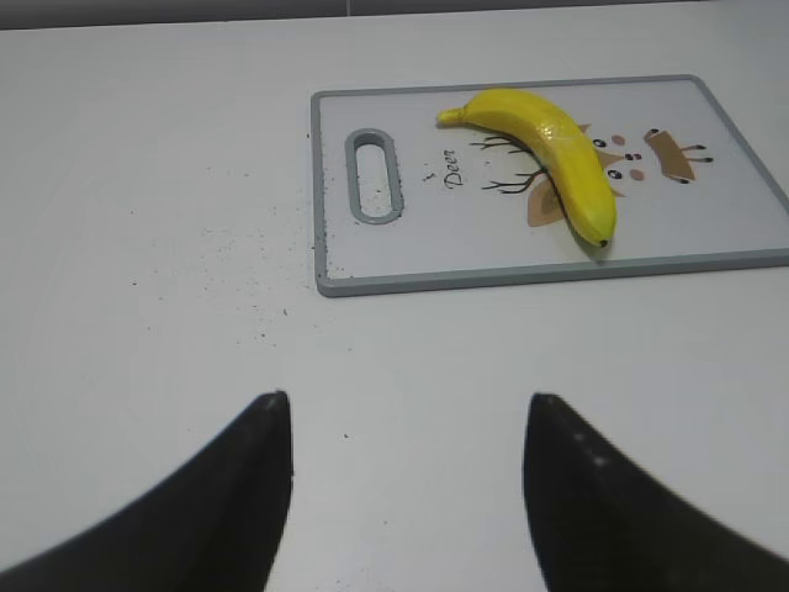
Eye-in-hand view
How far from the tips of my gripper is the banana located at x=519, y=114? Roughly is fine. The separation between the fingertips and the banana located at x=519, y=114 measures 411mm.
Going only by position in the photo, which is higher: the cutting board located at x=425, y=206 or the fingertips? The cutting board located at x=425, y=206 is higher in the photo.
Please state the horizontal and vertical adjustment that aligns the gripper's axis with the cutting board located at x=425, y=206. To line the gripper up with the cutting board located at x=425, y=206 in its own frame, it should move 17mm right and 38mm down.
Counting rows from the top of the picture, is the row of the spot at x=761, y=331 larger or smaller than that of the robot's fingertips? The row number is smaller for the spot at x=761, y=331.
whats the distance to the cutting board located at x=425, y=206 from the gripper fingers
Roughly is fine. Straight-line range from the fingertips to the cutting board located at x=425, y=206: 354mm.
